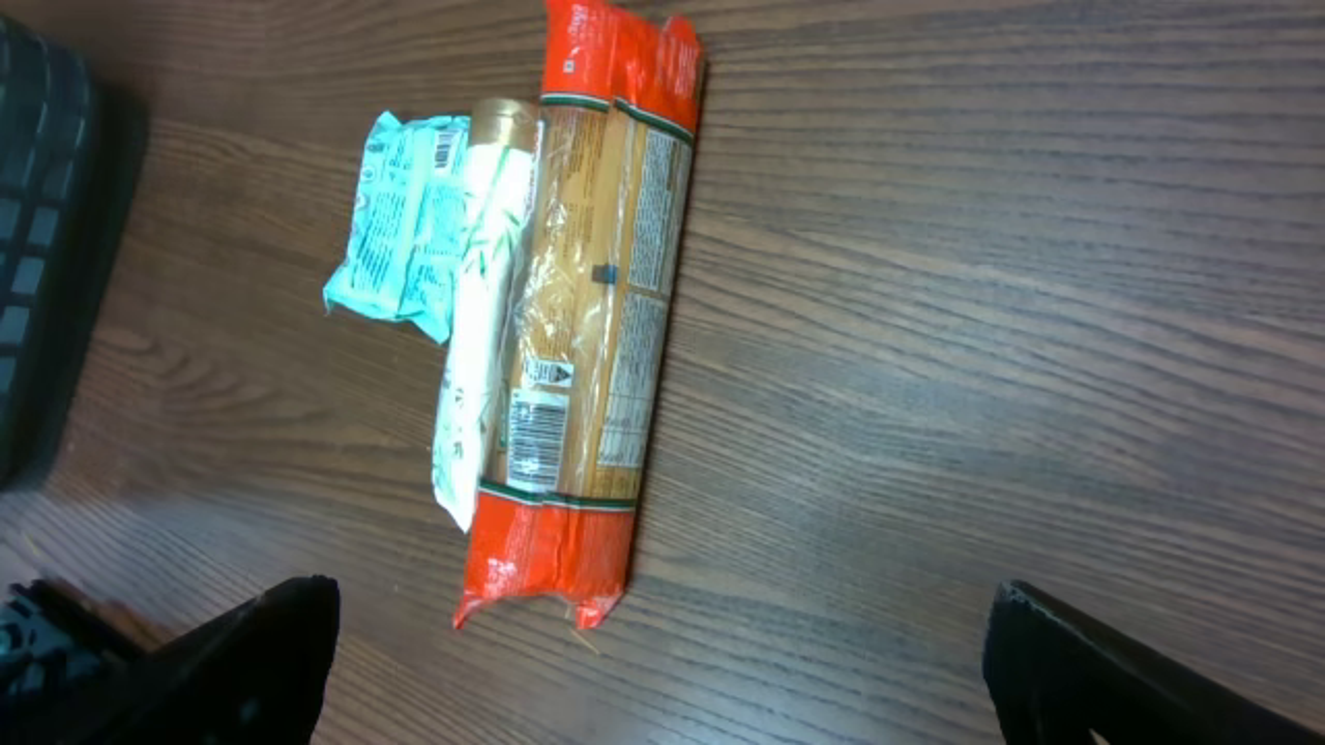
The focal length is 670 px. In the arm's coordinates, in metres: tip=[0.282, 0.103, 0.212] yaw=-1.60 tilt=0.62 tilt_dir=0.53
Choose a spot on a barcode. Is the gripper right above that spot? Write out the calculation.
Barcode: pixel (535, 406)
Spot straight below the gripper: (832, 488)
Offset right in the image ≈ -0.123 m
Offset up in the image ≈ 0.035 m
Image right, in the arm's axes = (cos(yaw), sin(yaw)) = (cos(-1.60), sin(-1.60)) = (-0.029, -1.000)
Image up, in the arm's axes = (-sin(yaw), cos(yaw)) = (1.000, -0.029)
Move = offset right * image right + offset up * image up = -0.123 * (-0.029, -1.000) + 0.035 * (1.000, -0.029) = (0.039, 0.122) m
Target = tip + move = (0.282, 0.103) + (0.039, 0.122) = (0.321, 0.225) m
Distance to move = sqrt(0.039^2 + 0.122^2) = 0.128 m
Lined up (within 0.02 m)? 0.128 >= 0.02, so no
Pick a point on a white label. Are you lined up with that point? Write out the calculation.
White label: pixel (636, 361)
Spot straight below the gripper: (832, 488)
Offset right in the image ≈ -0.087 m
Offset up in the image ≈ 0.057 m
Image right, in the arm's axes = (cos(yaw), sin(yaw)) = (cos(-1.60), sin(-1.60)) = (-0.029, -1.000)
Image up, in the arm's axes = (-sin(yaw), cos(yaw)) = (1.000, -0.029)
Move = offset right * image right + offset up * image up = -0.087 * (-0.029, -1.000) + 0.057 * (1.000, -0.029) = (0.060, 0.085) m
Target = tip + move = (0.282, 0.103) + (0.060, 0.085) = (0.342, 0.188) m
Distance to move = sqrt(0.060^2 + 0.085^2) = 0.104 m
Lined up (within 0.02 m)? 0.104 >= 0.02, so no
